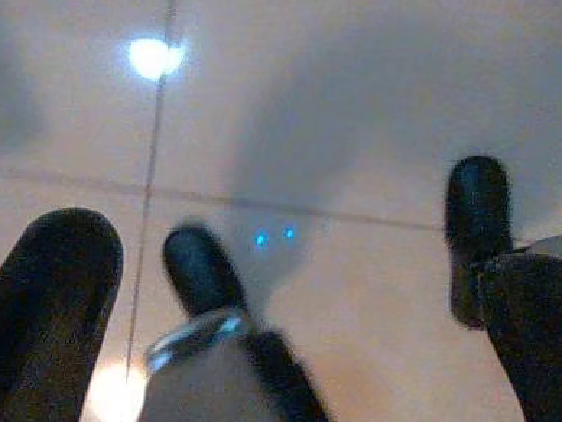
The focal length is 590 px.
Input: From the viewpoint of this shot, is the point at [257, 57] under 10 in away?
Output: No
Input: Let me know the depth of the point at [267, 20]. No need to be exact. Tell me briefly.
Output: The camera is 24 in from the point at [267, 20].
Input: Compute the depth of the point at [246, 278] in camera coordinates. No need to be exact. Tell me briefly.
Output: Somewhere near 25 in.
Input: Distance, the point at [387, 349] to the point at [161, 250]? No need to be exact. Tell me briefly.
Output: Approximately 11 in.
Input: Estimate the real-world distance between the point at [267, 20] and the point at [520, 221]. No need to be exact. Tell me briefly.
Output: About 14 in, straight-line.
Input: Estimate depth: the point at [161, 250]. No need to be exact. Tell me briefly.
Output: That's 24 in.
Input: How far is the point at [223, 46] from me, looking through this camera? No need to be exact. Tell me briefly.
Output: The camera is 24 in from the point at [223, 46].
